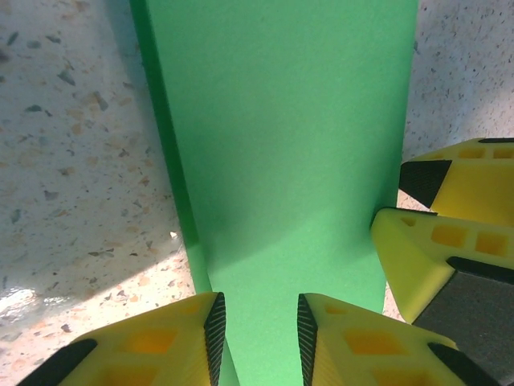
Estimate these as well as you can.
1. Is the gripper going to be short of the thin bright green paper sheet at (283, 94) even after moving 1 cm in the direction it points?
yes
2. What planar nudge makes the fingers point straight at the thin bright green paper sheet at (283, 94)? Report lengths in cm.
right: 0.6 cm, up: 5.6 cm
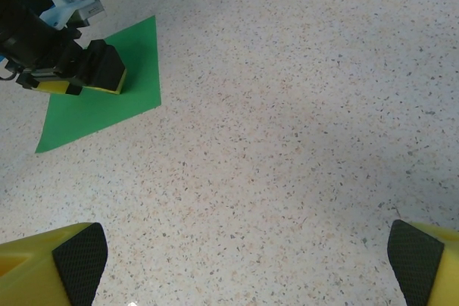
3. Is the gripper going to be short of the green paper at (73, 117) even after moving 60 cm in the direction it points?
no
